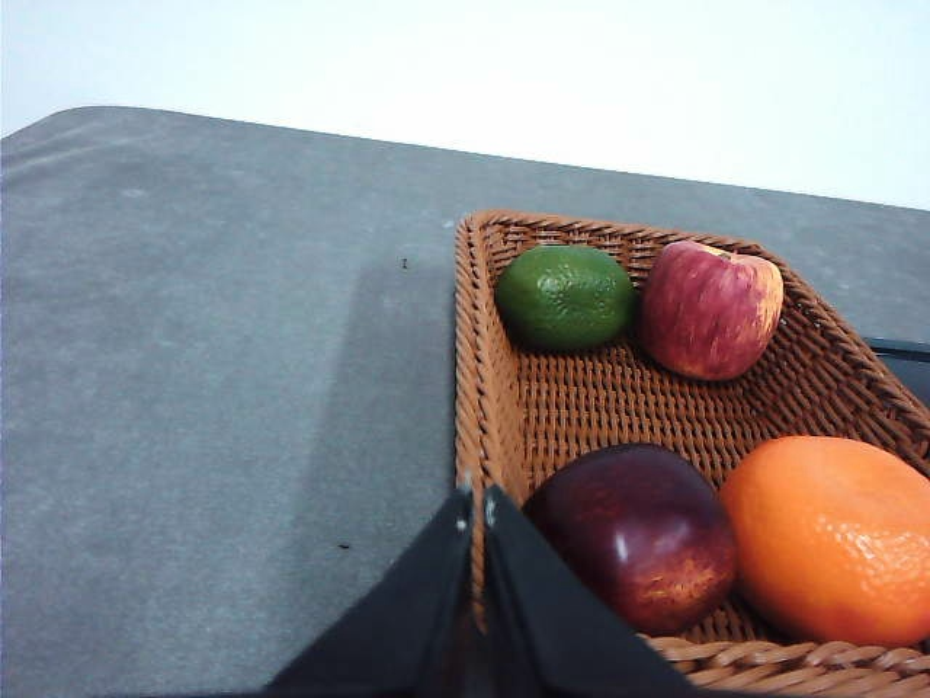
If a reach ended at the green fruit @ x=563, y=297 instead of the red-yellow apple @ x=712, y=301, which way must the arm go to fix it, right or left?
A: right
B: left

A

Would cropping away the right half of this picture keep the red-yellow apple in view?
A: no
B: yes

A

Which side should I shove the orange @ x=829, y=512 from, left or right, so it slides out of the frame across the closer side edge?
A: left
B: right

A

Which side edge of the image, right or left, would the orange @ x=829, y=512 reach if pushed sideways along the longest route out?
A: right
B: left

B

If the red-yellow apple were put where the orange @ x=829, y=512 is and the orange @ x=829, y=512 where the red-yellow apple is, would the orange @ x=829, y=512 be moving toward the camera?
A: yes
B: no

B

